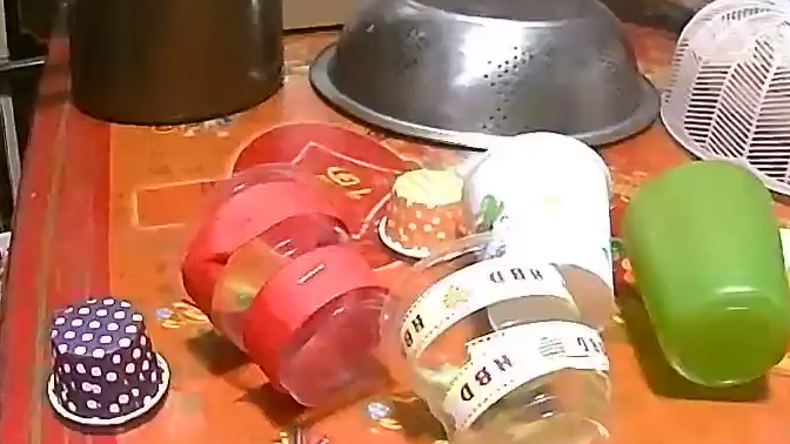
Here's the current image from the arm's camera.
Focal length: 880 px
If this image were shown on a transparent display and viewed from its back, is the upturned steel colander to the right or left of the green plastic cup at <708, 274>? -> right
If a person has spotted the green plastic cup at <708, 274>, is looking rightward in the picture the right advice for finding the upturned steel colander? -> no
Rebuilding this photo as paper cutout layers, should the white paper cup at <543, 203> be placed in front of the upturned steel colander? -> yes
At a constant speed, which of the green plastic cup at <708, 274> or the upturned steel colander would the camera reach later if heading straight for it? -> the upturned steel colander
